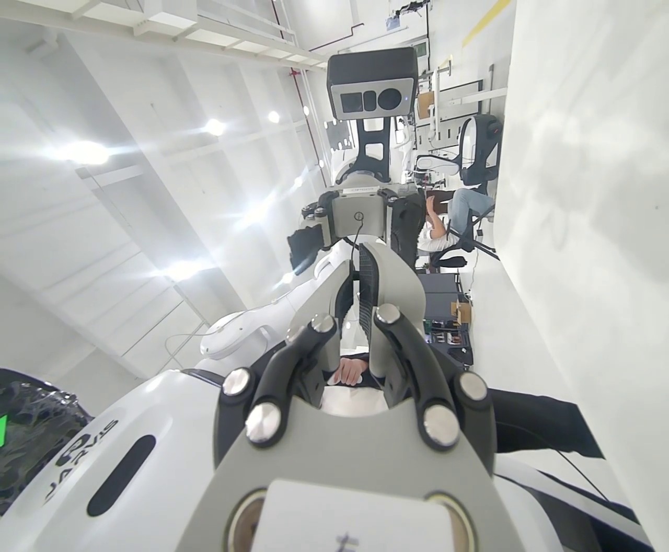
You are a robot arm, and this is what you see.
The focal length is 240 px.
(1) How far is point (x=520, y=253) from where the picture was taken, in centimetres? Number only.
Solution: 32
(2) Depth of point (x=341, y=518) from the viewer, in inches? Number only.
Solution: 2
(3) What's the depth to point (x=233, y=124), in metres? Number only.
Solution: 4.21
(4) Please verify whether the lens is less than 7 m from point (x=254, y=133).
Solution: yes
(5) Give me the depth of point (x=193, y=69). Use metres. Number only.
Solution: 3.60
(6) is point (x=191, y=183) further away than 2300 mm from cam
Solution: yes
